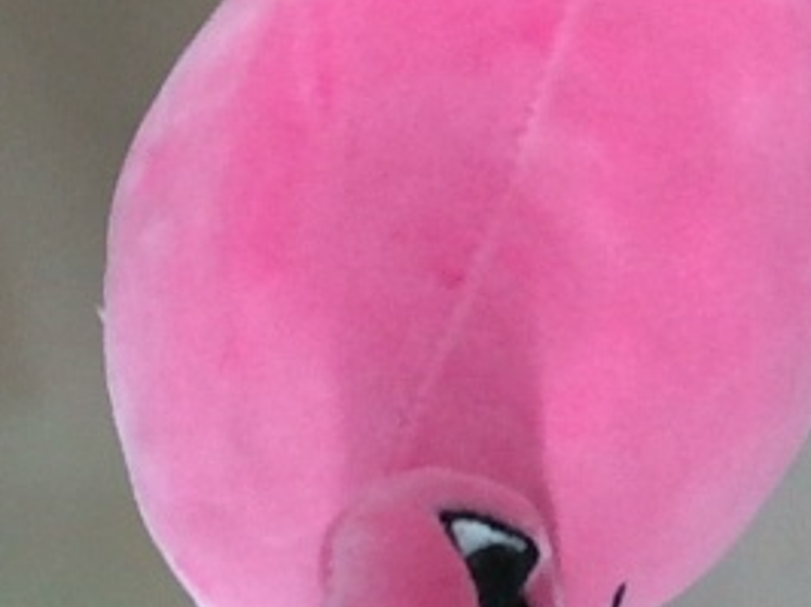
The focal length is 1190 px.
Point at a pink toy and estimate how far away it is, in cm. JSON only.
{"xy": [495, 202], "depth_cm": 16.4}
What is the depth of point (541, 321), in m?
0.16
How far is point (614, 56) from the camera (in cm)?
18.0
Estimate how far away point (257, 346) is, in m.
0.16
